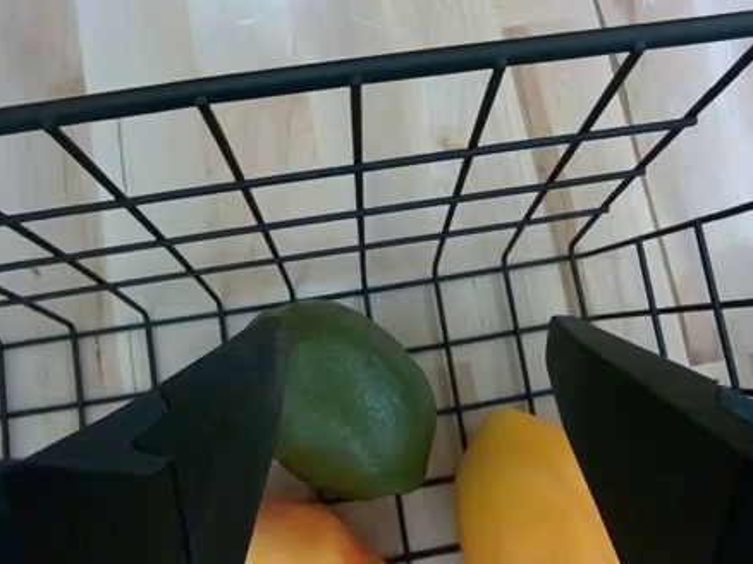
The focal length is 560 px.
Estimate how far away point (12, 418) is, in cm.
20.8
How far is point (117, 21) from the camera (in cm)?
23.4
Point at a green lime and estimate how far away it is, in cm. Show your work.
Position in the image: (348, 401)
Endpoints: (352, 310), (357, 499)
Apparent span = sqrt((357 - 352)^2 + (499 - 310)^2) = 189 px
Actual span ≈ 5.8 cm
Distance = focal length * actual span / apparent span = 560 * 5.8 / 189 = 17.2 cm
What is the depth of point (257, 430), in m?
0.09
